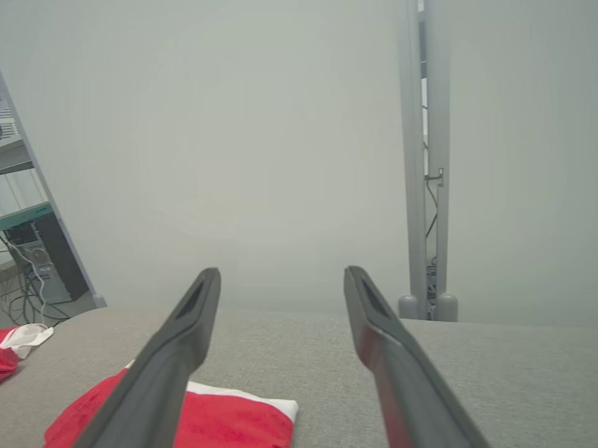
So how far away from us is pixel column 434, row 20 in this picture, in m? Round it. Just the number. 0.53
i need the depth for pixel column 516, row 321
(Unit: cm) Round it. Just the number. 63
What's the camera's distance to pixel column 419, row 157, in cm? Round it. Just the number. 59
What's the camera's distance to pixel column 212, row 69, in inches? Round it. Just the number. 25
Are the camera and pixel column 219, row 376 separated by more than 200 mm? Yep
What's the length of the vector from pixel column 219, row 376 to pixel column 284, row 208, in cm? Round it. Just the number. 42
